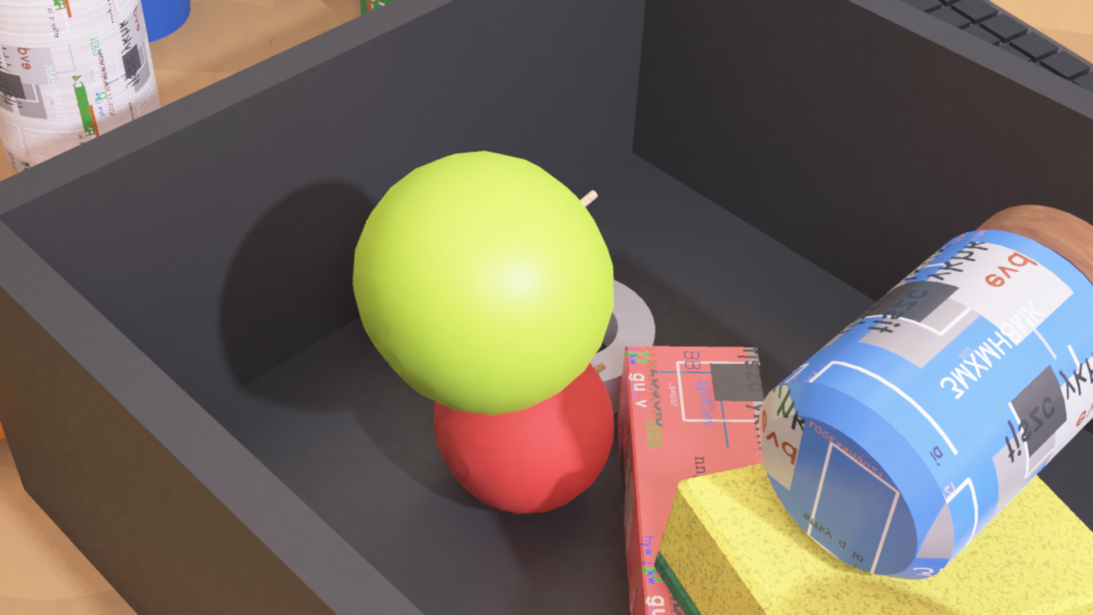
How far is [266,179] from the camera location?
46.3 cm

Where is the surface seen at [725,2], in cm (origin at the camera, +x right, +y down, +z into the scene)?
(6.8, -11.5, 53.4)

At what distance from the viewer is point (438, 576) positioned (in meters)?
0.451

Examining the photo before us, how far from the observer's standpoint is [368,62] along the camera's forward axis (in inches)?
18.45

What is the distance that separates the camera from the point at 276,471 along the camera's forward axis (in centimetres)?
48.1

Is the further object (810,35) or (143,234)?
(810,35)

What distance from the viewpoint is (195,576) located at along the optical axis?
1.212 ft

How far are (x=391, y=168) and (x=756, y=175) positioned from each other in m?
0.153

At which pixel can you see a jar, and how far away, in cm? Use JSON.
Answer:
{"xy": [940, 396], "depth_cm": 33.5}

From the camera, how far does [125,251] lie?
1.425ft

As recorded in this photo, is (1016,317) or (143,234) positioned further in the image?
(143,234)

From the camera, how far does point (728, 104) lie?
0.559 meters

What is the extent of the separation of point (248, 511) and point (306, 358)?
202mm

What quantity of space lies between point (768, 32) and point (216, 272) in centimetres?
22.0

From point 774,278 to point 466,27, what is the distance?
0.160m

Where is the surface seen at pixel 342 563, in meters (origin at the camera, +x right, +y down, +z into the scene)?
(-0.045, 0.056, 0.311)

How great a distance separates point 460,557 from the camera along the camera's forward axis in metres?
0.457

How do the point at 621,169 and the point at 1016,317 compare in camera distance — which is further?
the point at 621,169
